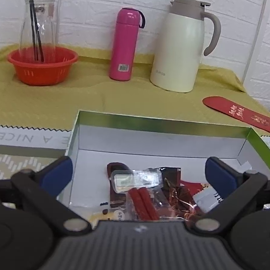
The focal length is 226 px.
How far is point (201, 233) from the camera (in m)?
0.06
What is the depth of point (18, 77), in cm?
49.4
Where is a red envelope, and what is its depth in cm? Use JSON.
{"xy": [241, 115], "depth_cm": 55.8}
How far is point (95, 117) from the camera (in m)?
0.30
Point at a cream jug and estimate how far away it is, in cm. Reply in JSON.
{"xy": [181, 49], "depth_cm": 58.2}
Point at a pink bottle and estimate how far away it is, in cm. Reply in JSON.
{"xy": [125, 46], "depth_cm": 58.9}
